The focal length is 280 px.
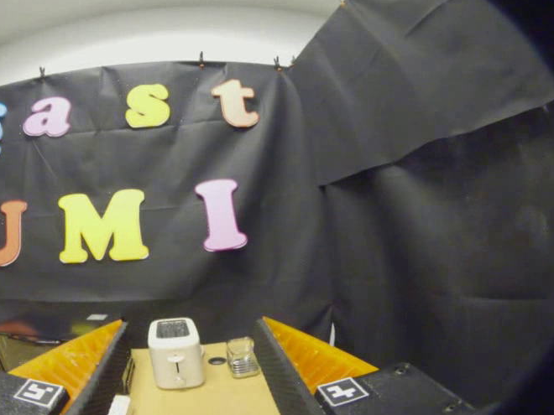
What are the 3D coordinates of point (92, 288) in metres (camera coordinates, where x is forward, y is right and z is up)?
(0.771, -0.649, -0.347)

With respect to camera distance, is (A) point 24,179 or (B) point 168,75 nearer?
(A) point 24,179

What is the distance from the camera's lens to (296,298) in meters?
1.029

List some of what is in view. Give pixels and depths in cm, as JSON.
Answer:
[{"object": "white toaster", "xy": [175, 352], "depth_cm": 50.4}]

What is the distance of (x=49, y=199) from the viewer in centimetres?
76.1

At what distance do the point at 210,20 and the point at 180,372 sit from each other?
2.063 meters

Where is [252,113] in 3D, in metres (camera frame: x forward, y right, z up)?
(1.140, -0.085, 0.472)

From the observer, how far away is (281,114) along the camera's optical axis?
1.184 m

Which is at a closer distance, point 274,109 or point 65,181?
point 65,181

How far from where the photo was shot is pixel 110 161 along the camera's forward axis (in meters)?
0.895

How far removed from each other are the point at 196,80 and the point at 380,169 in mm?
920

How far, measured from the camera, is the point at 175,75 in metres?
1.081

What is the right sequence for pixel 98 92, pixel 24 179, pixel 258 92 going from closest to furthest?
pixel 24 179 → pixel 98 92 → pixel 258 92

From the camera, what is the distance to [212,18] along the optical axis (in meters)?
1.373

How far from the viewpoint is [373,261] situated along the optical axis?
0.882 metres

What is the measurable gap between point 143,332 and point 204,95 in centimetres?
116.1

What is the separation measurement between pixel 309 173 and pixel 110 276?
3.036 ft

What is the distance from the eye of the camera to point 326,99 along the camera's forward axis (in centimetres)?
102.7
